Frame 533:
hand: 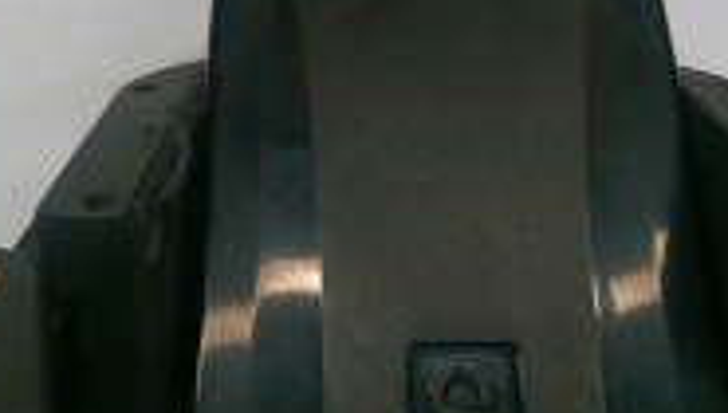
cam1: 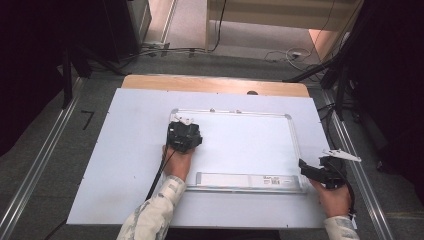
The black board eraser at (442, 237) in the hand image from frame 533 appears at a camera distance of 8 cm.
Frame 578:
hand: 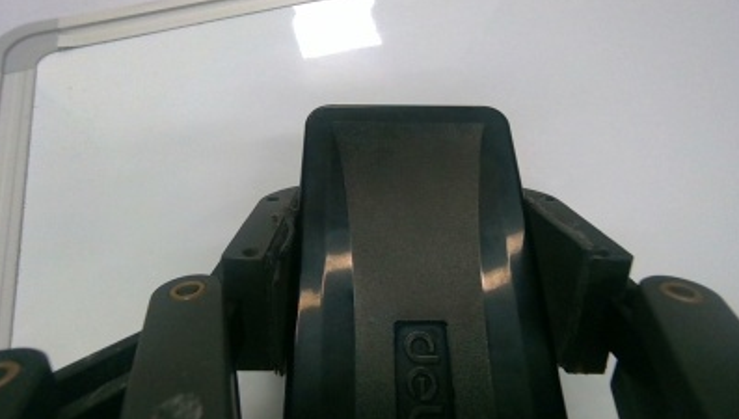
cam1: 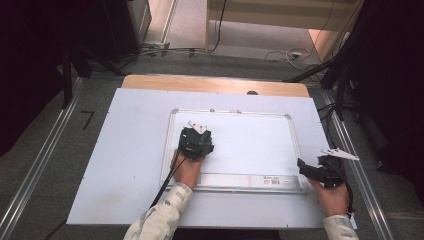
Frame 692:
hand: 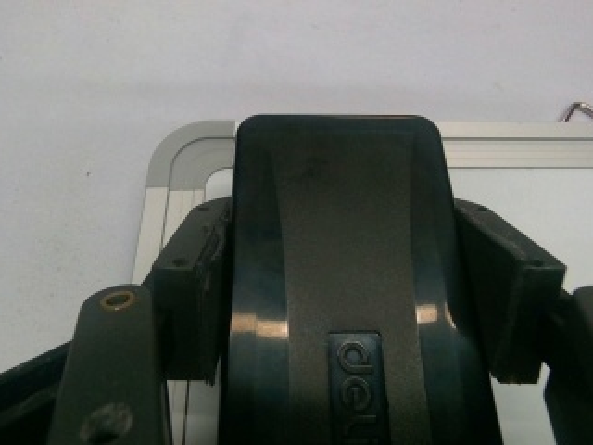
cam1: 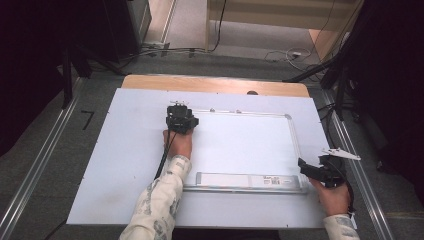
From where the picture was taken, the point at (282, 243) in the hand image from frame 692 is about 8 cm away.
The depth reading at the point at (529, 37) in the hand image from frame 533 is 9 cm.
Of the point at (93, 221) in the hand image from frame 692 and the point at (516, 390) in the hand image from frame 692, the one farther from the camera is the point at (93, 221) in the hand image from frame 692.
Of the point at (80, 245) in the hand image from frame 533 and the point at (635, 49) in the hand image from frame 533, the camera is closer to the point at (80, 245) in the hand image from frame 533.
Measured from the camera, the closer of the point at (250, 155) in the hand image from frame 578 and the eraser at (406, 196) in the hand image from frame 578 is the eraser at (406, 196) in the hand image from frame 578.
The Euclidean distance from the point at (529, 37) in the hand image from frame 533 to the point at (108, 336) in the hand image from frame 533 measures 5 cm.
